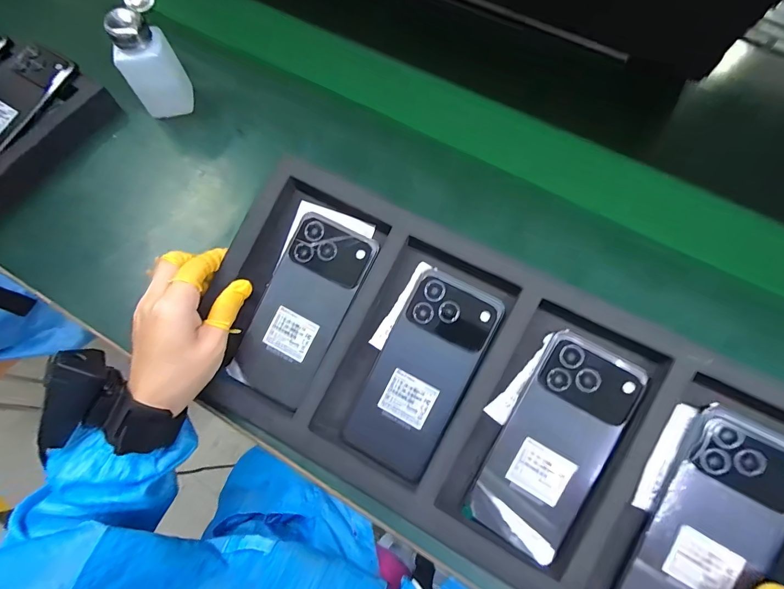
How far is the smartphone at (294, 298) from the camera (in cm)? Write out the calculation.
Opposite edges: (345, 214), (254, 390)
Physical size across the line of sight ≈ 17.1 cm
Size in pixels = √((345 − 254)² + (390 − 214)²) = 198 px
Focal length ≈ 380 px
Distance from the camera = focal length × physical size / size in pixels = 380 × 17.1 / 198 = 32.8 cm
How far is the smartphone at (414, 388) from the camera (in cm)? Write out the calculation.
Opposite edges: (466, 283), (375, 460)
Physical size across the line of sight ≈ 16.1 cm
Size in pixels = √((466 − 375)² + (460 − 283)²) = 199 px
Distance from the camera = focal length × physical size / size in pixels = 380 × 16.1 / 199 = 30.7 cm
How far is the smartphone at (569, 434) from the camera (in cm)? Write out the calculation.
Opposite edges: (594, 342), (490, 531)
Physical size across the line of sight ≈ 16.3 cm
Size in pixels = √((594 − 490)² + (531 − 342)²) = 216 px
Distance from the camera = focal length × physical size / size in pixels = 380 × 16.3 / 216 = 28.7 cm
